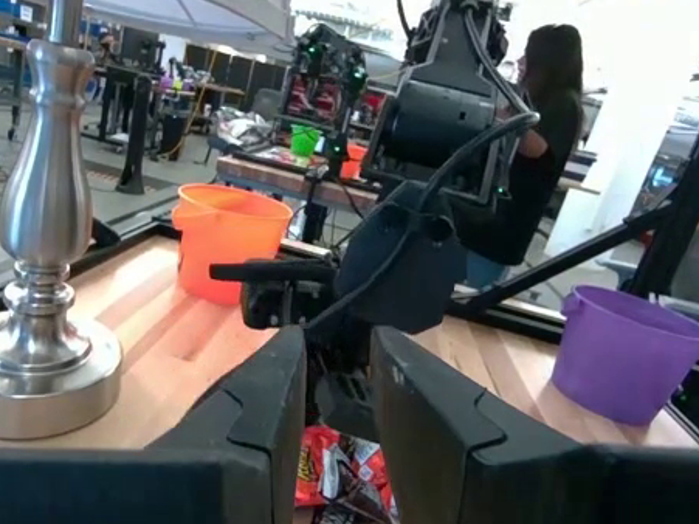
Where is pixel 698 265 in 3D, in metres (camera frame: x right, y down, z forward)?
(2.433, 0.028, 3.776)

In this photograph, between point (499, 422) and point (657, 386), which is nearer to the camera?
point (499, 422)

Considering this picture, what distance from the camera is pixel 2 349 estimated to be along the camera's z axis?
1.078 ft

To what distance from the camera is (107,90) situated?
5219 mm

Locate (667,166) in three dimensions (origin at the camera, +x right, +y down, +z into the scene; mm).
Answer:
(2804, -848, 4757)

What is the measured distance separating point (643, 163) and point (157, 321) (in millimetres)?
5341

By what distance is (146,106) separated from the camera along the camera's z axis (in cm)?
462.7

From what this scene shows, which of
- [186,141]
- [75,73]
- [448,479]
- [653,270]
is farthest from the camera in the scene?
[186,141]

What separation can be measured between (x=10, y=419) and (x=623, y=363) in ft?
1.922

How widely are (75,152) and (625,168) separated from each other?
550.9 cm

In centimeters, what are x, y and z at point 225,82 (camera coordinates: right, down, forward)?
(-135.1, -193.9, 532.6)

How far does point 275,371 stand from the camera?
8.0 cm

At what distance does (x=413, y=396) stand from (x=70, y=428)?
0.340 m

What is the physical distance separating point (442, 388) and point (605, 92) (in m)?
5.968

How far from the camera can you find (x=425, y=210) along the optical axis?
0.884 ft

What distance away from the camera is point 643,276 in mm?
763

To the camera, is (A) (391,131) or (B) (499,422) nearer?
(B) (499,422)

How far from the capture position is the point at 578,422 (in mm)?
571

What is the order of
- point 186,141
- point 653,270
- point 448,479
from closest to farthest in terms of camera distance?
point 448,479 → point 653,270 → point 186,141

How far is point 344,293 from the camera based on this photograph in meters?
0.277

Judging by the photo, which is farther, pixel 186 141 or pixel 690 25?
pixel 186 141

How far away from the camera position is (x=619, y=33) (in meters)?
5.035
